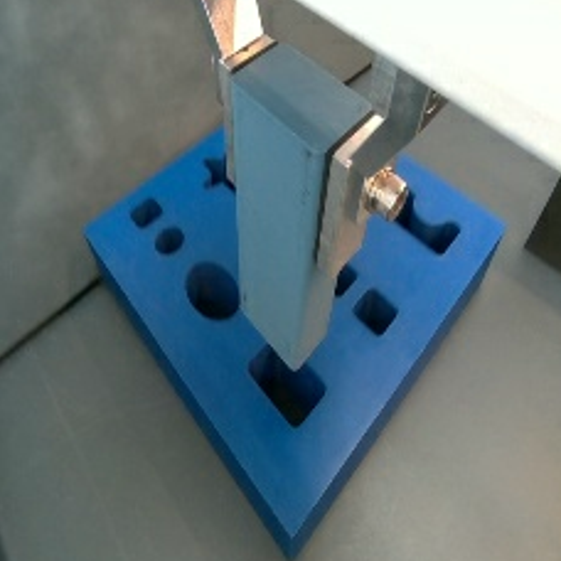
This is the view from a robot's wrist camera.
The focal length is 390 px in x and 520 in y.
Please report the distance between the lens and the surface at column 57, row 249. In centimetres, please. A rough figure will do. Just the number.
31
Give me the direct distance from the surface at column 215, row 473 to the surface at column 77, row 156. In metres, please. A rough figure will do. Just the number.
0.23
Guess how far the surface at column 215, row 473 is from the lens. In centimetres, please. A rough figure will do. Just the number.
25
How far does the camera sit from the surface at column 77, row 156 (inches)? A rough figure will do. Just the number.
12
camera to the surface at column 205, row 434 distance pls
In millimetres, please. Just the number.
256
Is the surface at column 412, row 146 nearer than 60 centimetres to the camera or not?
Yes.
